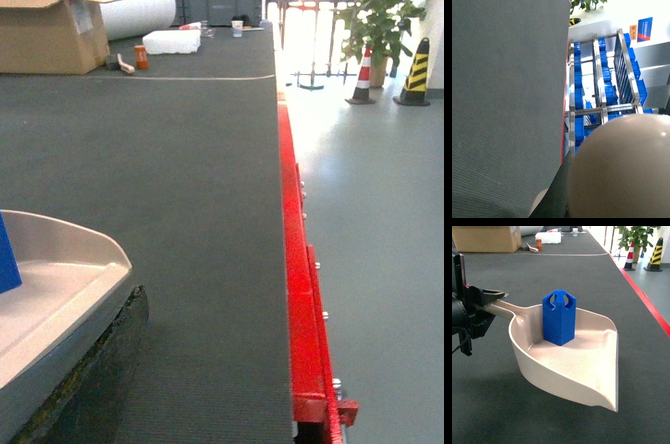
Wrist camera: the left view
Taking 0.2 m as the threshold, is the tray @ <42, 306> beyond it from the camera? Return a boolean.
True
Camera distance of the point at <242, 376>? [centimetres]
That's 33.2 cm.
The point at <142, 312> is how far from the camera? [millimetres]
I'd estimate 99 mm.
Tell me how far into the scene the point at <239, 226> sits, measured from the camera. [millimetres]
546 mm.
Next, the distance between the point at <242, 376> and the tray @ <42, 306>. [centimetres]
Somewhere around 18.3 cm.
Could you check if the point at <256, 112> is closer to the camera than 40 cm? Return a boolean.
False
